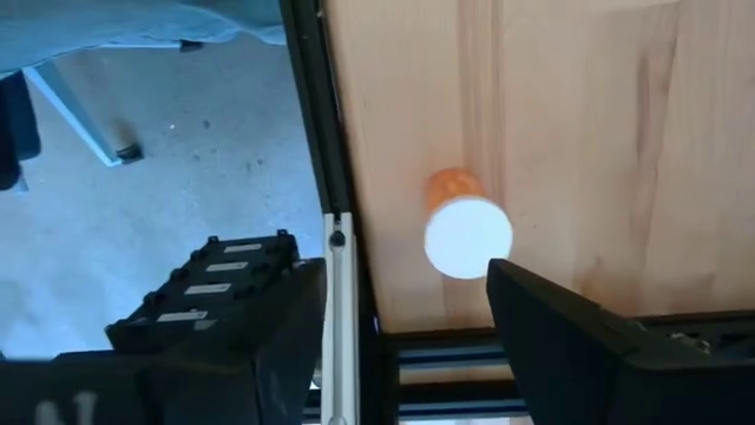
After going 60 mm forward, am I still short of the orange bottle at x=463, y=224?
Yes

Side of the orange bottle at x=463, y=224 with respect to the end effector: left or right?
right

